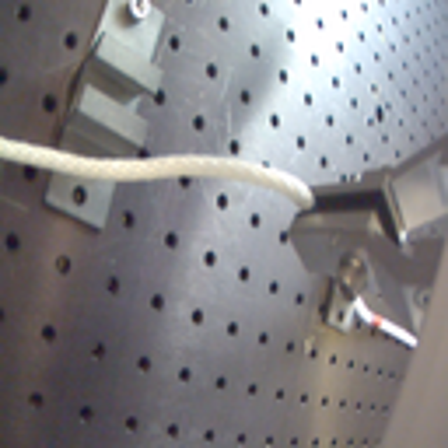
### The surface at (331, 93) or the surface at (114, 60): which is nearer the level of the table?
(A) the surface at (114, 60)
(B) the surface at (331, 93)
B

